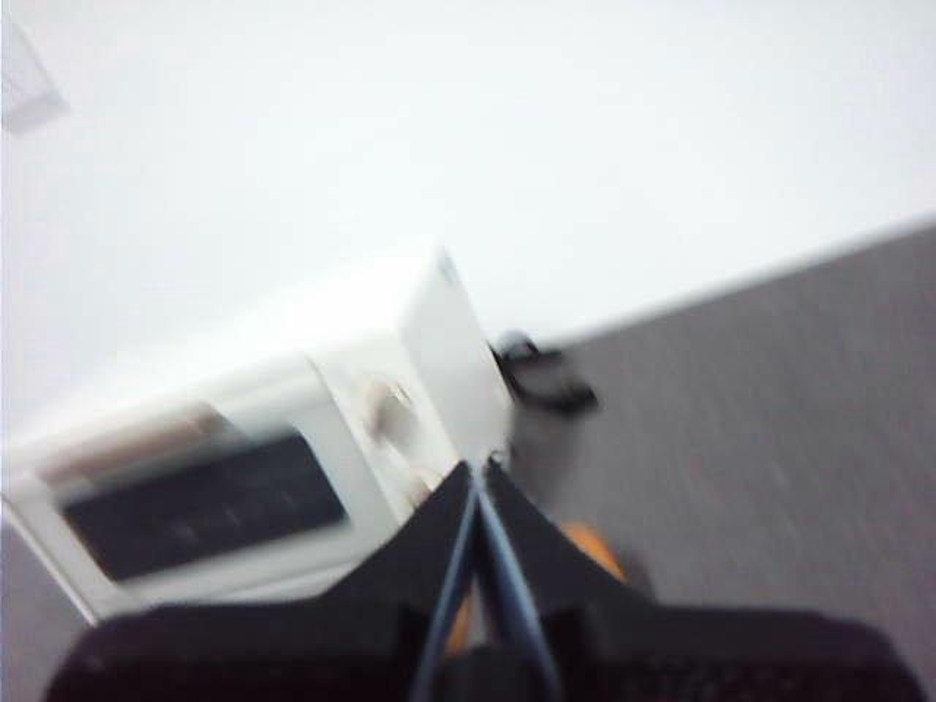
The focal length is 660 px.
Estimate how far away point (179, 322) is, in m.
0.837
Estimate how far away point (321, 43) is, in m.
0.689
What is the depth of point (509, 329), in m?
0.825
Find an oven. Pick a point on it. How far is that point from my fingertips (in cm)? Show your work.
Where the fingertips would meet: pixel (479, 476), depth ≈ 13.4 cm
Oven: pixel (265, 468), depth ≈ 48.0 cm
Forward = object depth − fingertip depth = 48.0 − 13.4 = 34.6 cm
Right of the fingertips ≈ -15.6 cm
Down from the fingertips ≈ 6.1 cm
Total distance = √(forward² + right² + down²) = √(34.6² + (-15.6)² + 6.1²) = 38.4 cm
